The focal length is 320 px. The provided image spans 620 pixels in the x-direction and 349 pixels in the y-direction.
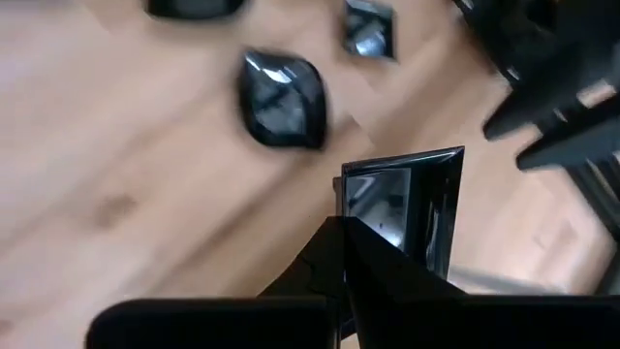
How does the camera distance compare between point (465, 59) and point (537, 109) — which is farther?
point (465, 59)

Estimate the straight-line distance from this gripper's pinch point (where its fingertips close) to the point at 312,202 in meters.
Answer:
0.198

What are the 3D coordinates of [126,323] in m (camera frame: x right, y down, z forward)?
(-0.021, 0.017, 0.035)

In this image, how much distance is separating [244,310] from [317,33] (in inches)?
13.18

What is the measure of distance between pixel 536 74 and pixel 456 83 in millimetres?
265

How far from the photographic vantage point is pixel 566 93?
0.437 feet

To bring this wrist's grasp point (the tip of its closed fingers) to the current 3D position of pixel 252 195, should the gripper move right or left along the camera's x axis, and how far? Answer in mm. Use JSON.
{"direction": "left", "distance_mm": 68}

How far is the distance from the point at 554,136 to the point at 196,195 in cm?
24.9

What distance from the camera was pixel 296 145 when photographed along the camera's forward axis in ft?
0.936

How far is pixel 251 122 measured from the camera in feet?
0.903

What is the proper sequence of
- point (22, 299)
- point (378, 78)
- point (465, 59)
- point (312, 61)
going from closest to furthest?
point (22, 299) < point (312, 61) < point (378, 78) < point (465, 59)

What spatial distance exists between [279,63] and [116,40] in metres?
0.137

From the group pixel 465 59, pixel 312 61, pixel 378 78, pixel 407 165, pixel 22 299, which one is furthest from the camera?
pixel 465 59

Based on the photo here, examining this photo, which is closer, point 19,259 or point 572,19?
point 572,19

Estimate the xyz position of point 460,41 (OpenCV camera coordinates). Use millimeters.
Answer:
(186, -170, 398)

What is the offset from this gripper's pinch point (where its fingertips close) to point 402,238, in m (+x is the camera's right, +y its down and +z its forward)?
(0.027, 0.009, 0.027)

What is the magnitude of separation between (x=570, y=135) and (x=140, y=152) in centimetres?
28.1

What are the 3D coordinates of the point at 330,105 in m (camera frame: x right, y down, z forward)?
(0.016, -0.072, 0.324)

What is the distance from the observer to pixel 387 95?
350 millimetres

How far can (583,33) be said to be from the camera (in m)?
0.134

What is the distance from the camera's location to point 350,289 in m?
0.089

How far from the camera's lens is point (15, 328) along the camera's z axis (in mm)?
220

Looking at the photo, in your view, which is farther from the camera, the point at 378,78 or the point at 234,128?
the point at 378,78

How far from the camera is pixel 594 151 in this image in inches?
5.08

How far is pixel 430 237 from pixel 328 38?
263mm

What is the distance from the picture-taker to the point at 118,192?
0.250 metres

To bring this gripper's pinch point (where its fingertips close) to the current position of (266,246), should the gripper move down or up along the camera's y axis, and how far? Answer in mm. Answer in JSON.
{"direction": "down", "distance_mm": 47}
